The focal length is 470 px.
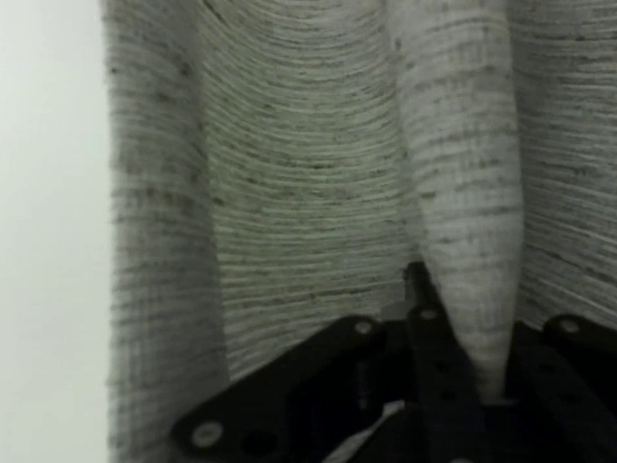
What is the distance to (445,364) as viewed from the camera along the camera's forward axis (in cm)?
9.6

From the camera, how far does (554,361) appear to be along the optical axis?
0.10 m

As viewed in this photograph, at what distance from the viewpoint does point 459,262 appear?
0.354ft

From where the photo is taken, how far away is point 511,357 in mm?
98

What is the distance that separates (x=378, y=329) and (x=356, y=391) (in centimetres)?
1.8

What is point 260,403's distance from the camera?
9.4 centimetres

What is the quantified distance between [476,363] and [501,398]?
12 millimetres

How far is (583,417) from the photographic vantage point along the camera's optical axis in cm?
7.8

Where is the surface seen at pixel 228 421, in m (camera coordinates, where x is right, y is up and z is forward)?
(-0.015, -0.036, 0.089)

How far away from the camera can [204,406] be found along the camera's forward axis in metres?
0.09

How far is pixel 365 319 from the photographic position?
4.75 inches

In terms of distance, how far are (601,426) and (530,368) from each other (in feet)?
0.06

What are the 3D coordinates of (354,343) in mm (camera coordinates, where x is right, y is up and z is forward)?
(11, -27, 112)

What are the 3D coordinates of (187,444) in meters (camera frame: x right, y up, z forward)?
(-0.021, -0.037, 0.084)

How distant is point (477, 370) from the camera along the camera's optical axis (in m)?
0.11
